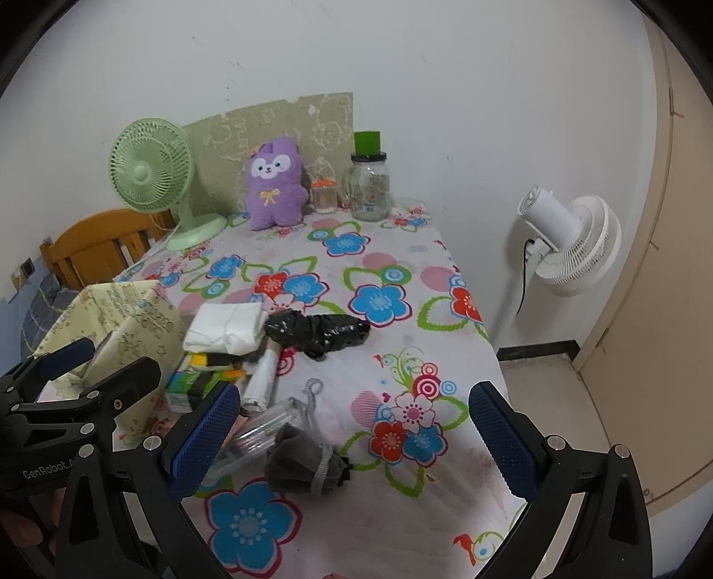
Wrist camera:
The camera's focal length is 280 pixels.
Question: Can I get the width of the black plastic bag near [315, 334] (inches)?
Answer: Approximately 1.9 inches.

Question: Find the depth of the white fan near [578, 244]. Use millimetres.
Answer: Approximately 464 millimetres.

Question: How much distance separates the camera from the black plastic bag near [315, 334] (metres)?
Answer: Approximately 0.281 metres.

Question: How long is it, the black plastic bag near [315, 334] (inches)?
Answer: Approximately 4.1 inches.

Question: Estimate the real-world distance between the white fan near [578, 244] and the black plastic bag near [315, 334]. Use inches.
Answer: Approximately 23.9 inches.

